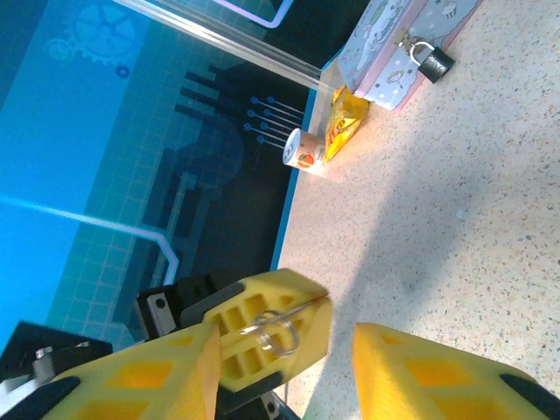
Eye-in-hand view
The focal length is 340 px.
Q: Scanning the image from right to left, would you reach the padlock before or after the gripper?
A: before
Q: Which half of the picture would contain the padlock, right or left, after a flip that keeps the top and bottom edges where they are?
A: left
